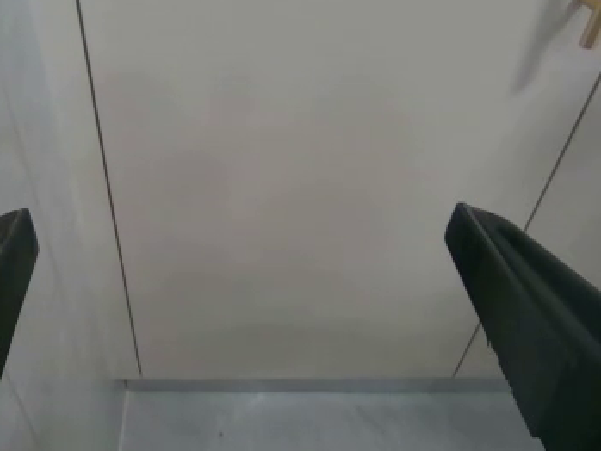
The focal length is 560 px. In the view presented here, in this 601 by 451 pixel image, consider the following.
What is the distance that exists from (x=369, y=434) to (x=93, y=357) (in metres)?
0.39

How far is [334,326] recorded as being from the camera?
27.85 inches

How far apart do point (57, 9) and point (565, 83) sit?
0.43m

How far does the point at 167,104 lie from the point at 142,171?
0.07 m

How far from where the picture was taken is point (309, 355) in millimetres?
735

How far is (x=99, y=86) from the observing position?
45.5 centimetres

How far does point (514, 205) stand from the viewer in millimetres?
619

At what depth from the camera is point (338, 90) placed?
50.0 cm

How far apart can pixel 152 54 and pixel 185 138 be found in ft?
0.27

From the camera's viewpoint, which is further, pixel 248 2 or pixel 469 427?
pixel 469 427

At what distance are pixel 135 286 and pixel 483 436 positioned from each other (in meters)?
0.52

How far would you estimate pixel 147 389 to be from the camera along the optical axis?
0.74 meters

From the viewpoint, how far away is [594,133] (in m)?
0.58

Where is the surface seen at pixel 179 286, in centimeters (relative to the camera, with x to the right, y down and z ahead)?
(-13.7, 6.9, 62.2)

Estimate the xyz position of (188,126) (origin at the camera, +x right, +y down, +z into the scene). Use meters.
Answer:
(-0.101, -0.088, 0.496)

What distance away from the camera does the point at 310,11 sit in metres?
0.45

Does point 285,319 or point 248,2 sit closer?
point 248,2

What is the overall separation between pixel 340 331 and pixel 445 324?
0.13m

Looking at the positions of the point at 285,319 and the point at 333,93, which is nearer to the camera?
the point at 333,93

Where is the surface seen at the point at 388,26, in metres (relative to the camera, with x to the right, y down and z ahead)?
(0.067, -0.158, 0.472)

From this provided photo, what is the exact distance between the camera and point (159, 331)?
0.66 metres
